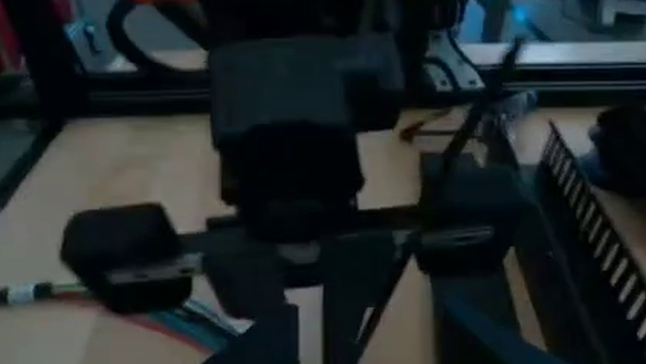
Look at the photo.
**Question:** How far must the fingertips go to be at the strip seen at (x=391, y=283)?
**Answer:** approximately 10.1 cm

